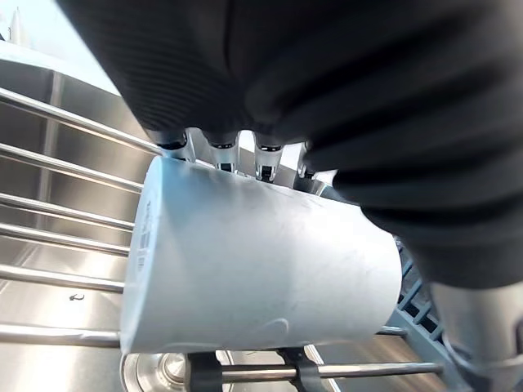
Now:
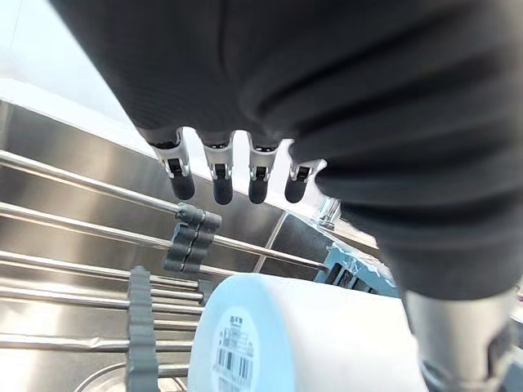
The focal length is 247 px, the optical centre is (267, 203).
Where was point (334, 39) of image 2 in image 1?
on the gripper
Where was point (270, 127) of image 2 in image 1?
on the gripper
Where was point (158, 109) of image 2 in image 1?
on the gripper
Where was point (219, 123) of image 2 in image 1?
on the gripper
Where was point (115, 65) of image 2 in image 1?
on the gripper
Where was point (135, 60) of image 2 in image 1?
on the gripper
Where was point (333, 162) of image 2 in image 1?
on the gripper
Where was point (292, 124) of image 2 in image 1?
on the gripper
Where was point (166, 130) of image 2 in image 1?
on the gripper
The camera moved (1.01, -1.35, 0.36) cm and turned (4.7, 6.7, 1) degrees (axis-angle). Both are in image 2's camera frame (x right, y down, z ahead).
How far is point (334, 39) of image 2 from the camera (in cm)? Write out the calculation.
Match in image 1: it moves with the camera, so can't triangulate
Estimated depth ≈ 4.9 cm
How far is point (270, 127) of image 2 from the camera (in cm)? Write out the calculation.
Match in image 1: it moves with the camera, so can't triangulate
Estimated depth ≈ 7.3 cm
